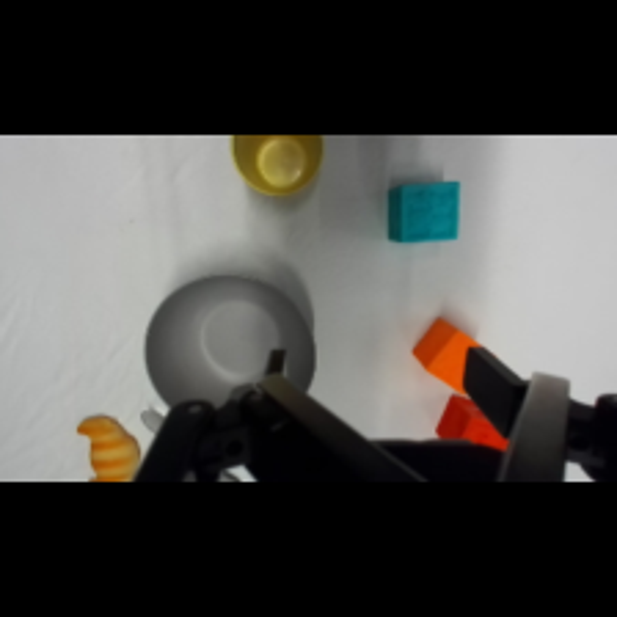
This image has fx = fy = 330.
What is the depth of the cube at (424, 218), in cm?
30.7
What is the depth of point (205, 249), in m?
0.38
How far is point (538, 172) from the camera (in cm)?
36.6
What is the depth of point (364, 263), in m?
0.38
